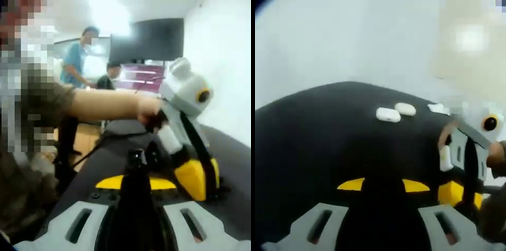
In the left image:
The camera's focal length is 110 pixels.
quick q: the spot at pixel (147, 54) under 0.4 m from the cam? No
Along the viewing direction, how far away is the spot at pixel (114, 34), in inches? 29.0 in
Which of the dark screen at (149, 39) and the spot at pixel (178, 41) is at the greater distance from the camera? The dark screen at (149, 39)
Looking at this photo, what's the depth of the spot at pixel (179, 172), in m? 0.110 m
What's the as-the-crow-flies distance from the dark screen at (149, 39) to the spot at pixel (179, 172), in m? 0.823 m
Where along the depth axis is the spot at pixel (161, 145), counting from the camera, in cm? 24.9 cm
